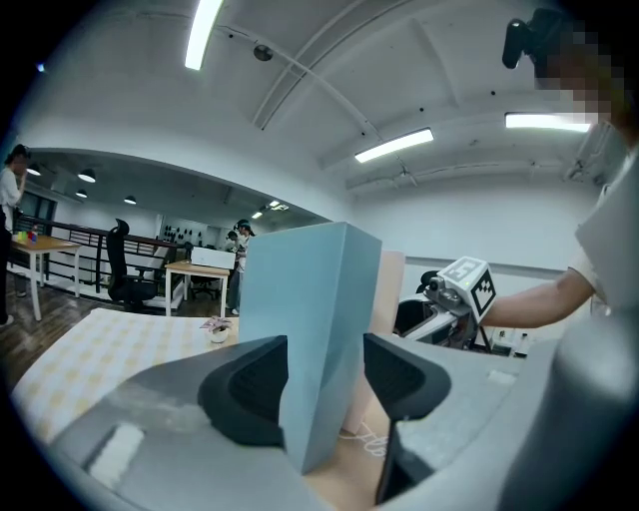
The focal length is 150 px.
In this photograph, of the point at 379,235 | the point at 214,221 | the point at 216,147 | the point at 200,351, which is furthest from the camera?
the point at 214,221

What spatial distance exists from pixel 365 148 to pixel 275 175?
171.2 centimetres

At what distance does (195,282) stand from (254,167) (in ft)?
8.212

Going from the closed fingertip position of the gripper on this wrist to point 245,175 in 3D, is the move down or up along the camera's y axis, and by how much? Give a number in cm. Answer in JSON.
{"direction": "up", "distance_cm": 147.1}

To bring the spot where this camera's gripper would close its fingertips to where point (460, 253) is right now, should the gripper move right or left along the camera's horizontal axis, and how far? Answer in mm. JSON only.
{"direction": "right", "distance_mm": 2277}

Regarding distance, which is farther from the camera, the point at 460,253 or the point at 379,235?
the point at 379,235

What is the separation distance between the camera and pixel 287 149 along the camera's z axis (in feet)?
8.306

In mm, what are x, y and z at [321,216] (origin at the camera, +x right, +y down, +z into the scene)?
(-61, -975, 3214)

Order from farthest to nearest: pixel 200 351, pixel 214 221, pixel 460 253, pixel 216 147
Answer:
pixel 214 221
pixel 460 253
pixel 216 147
pixel 200 351

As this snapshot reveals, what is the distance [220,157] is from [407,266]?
385.0cm

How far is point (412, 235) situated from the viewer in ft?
8.856

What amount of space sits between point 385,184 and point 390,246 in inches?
55.66

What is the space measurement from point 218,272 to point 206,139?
6.973 ft

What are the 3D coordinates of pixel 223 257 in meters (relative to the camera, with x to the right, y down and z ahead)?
(-1.356, -0.036, 1.796)

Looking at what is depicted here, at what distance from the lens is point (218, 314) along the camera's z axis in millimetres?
1986

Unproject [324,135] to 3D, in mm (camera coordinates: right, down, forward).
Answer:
(2, -2321, 2319)

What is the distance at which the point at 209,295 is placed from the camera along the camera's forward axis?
2.688 metres

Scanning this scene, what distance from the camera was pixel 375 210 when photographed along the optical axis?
3.357 m

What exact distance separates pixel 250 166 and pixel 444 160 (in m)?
3.385

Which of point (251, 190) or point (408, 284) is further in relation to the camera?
point (408, 284)

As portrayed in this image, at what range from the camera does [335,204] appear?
3435 mm

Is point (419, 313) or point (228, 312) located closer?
point (419, 313)

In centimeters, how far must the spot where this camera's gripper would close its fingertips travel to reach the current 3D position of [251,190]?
281.4

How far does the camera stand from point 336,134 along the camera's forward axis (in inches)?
88.87

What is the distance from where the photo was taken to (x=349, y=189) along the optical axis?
3.560m

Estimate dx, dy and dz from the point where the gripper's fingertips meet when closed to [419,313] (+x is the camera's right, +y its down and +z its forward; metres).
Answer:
(0.159, 0.040, 0.123)

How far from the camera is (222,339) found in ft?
1.225
